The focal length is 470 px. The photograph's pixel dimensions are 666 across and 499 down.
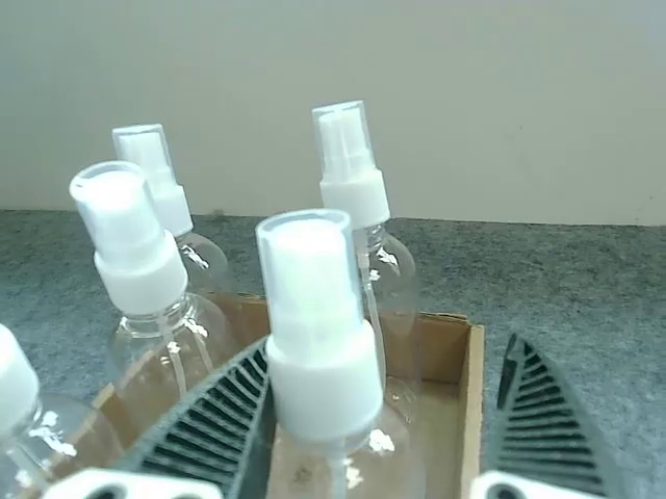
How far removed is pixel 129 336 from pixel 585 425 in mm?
126

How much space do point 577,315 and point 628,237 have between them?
0.102 metres

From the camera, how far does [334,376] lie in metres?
0.098

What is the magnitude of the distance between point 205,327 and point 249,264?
0.647 feet

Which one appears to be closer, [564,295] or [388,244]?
[388,244]

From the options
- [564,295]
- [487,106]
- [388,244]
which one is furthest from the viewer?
[487,106]

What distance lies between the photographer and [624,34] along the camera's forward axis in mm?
288

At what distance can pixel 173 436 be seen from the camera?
0.086 m

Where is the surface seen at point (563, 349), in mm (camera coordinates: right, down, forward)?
(116, 53, 249)

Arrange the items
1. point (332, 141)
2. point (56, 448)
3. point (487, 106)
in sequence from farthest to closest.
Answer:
point (487, 106)
point (332, 141)
point (56, 448)

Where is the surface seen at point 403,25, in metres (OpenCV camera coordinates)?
(0.039, -0.150, 0.314)

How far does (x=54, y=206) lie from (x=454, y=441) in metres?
0.449

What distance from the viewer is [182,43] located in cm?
35.5

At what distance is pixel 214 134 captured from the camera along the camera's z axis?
38.9 centimetres

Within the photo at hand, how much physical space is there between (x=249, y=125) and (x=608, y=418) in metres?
0.312

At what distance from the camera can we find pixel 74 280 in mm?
354

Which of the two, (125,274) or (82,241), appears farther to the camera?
(82,241)

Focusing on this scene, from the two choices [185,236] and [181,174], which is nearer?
[185,236]

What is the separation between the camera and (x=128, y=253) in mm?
125

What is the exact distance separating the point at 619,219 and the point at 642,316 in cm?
10.7

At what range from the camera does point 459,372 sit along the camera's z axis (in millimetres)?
228

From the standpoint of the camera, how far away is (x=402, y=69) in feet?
1.078

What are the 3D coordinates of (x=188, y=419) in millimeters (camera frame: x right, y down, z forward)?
(-30, 33, 90)
